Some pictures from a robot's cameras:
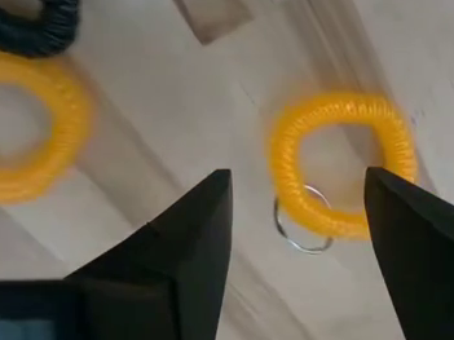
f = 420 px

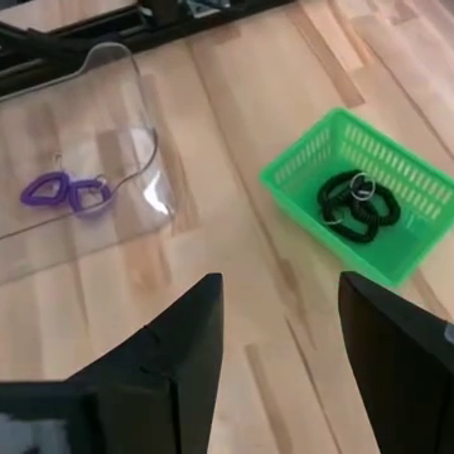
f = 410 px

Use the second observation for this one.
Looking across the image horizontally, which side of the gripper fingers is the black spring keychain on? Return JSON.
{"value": "right"}
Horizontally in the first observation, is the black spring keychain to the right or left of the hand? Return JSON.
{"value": "left"}
